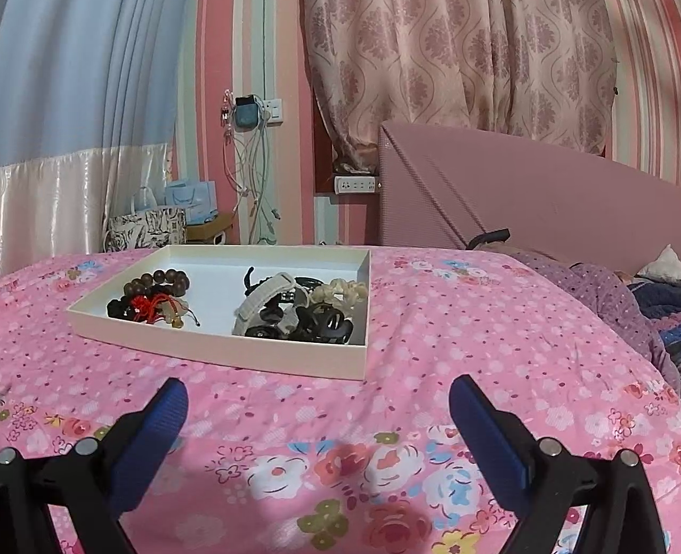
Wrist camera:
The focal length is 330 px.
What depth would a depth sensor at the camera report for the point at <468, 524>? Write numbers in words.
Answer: Five inches.
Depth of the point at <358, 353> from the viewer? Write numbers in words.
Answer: Ten inches.
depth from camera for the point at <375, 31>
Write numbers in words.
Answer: Thirty-five inches.
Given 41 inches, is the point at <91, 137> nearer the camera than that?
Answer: Yes.
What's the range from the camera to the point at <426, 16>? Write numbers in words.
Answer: Thirty-four inches.
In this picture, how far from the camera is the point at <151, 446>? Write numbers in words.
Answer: Three inches.
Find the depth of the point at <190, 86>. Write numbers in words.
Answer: Thirty-nine inches.
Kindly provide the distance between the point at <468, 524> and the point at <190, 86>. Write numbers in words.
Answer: Fifty-four inches.
